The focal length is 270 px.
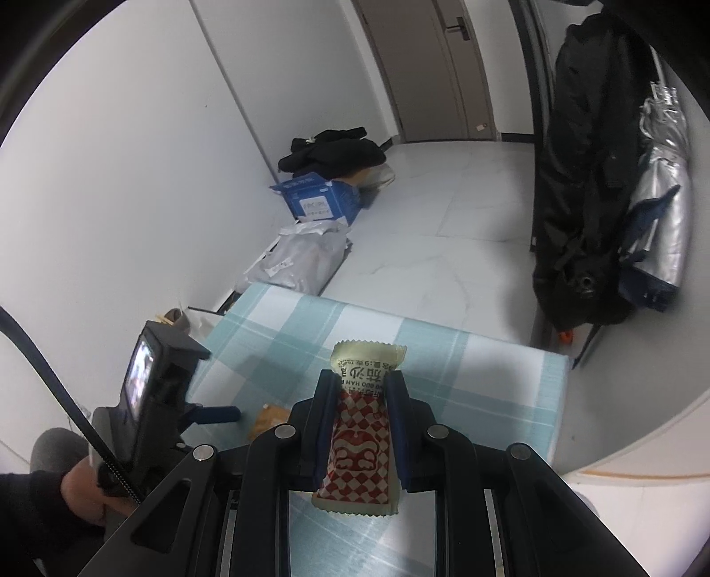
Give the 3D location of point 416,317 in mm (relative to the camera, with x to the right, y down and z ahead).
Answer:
(172, 28, 831)

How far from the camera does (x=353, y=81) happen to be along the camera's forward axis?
1.54 meters

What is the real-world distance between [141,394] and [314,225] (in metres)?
1.18

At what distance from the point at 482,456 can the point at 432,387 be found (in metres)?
0.16

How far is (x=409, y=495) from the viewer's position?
0.17 metres

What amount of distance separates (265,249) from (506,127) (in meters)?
2.00

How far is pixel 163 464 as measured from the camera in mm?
129

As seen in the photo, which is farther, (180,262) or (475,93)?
(475,93)

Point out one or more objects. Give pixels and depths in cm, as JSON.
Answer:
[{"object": "red-and-white snack wrapper", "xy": [360, 440], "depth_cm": 10.1}]

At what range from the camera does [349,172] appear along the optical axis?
116.1cm

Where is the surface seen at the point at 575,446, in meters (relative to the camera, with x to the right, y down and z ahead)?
(0.401, 0.259, 0.345)

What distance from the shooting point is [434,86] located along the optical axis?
1.59 metres

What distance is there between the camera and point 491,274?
84.6 cm

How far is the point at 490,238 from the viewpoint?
96.2 centimetres

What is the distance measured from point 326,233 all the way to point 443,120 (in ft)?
5.42

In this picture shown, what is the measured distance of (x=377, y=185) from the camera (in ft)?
5.03

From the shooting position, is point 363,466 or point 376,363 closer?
point 363,466

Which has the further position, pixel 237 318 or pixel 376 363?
pixel 237 318
